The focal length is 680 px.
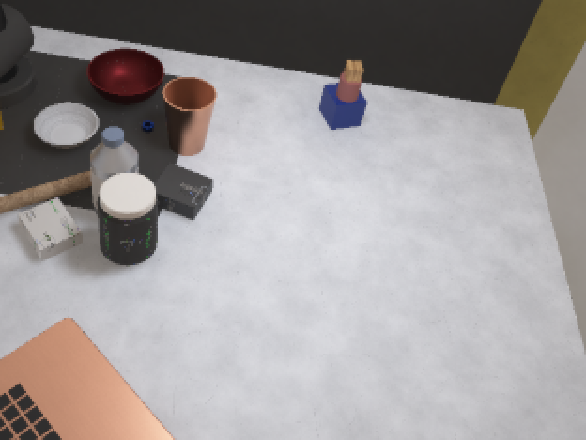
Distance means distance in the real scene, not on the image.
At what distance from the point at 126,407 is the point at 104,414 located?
0.090 feet

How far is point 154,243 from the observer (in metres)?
1.00

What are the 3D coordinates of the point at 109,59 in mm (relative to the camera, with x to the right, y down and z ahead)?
(-343, -300, 1237)

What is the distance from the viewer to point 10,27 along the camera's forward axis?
3.636 feet

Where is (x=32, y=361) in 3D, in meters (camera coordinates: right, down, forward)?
(-0.328, 0.177, 0.865)

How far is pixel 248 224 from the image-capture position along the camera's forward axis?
3.544ft

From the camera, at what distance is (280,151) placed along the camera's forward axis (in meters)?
1.20

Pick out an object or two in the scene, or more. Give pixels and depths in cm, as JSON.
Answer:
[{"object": "box", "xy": [49, 228], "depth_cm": 98.2}, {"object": "jar", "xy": [128, 219], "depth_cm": 91.5}]

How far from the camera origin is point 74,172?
1092 mm

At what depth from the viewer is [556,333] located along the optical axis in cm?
103.9

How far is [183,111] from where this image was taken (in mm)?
1063

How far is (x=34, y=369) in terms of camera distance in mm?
859

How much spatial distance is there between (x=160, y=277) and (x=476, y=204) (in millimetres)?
554
